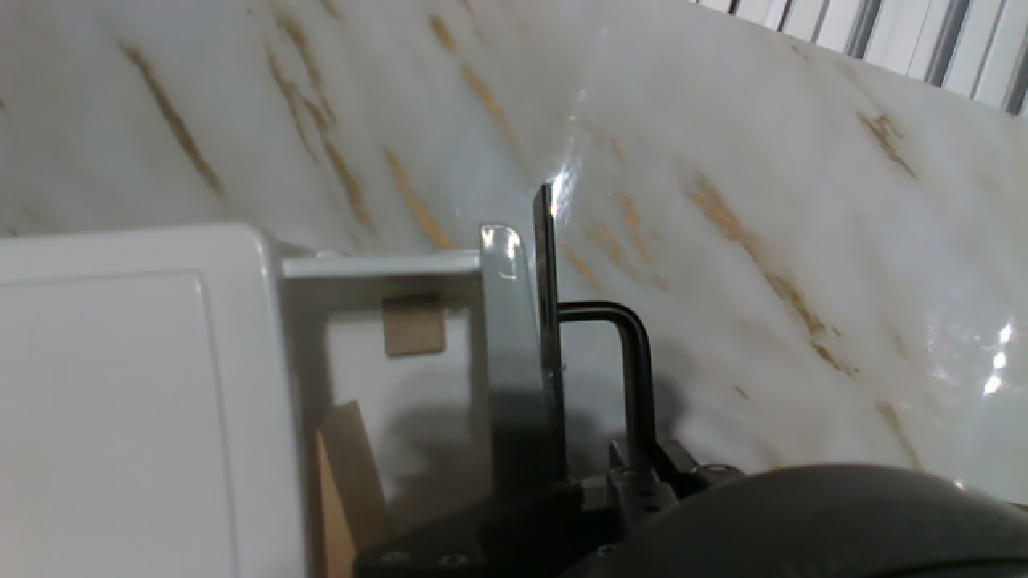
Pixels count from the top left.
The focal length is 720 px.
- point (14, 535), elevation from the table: 201 mm
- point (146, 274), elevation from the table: 201 mm
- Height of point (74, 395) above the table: 202 mm
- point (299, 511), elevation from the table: 196 mm
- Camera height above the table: 372 mm
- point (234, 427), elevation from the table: 200 mm
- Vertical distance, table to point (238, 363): 200 mm
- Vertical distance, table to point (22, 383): 202 mm
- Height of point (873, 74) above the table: 0 mm
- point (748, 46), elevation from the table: 0 mm
